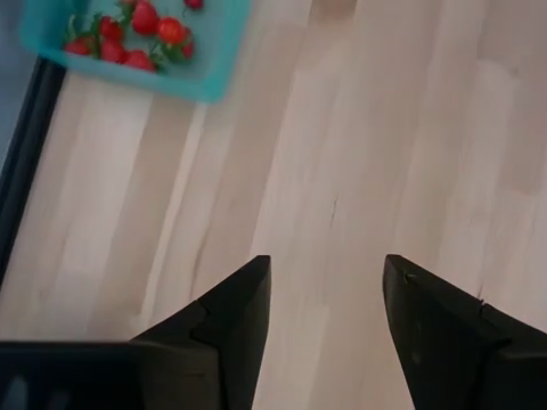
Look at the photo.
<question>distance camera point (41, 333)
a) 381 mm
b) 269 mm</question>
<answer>a</answer>
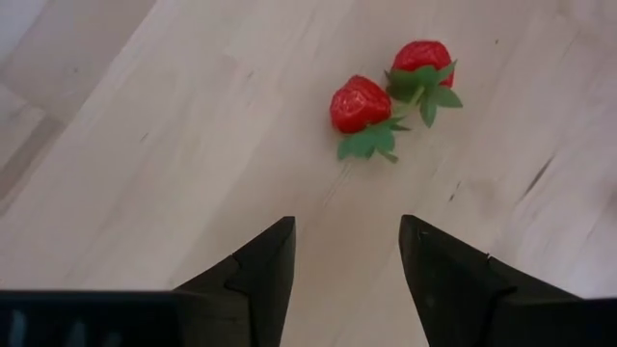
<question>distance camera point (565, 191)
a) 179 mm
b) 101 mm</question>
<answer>a</answer>
